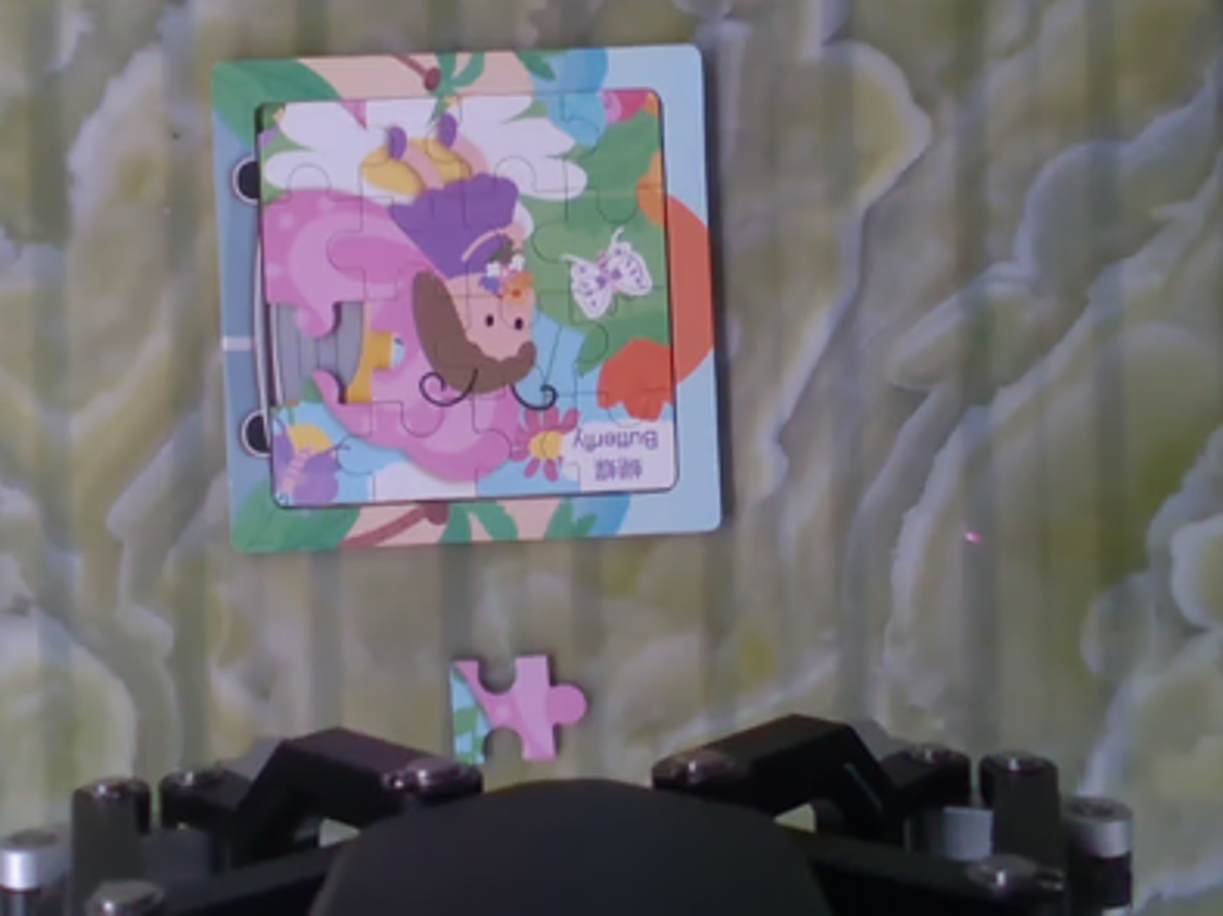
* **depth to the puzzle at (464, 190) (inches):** 16.5
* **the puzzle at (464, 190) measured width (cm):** 14.6
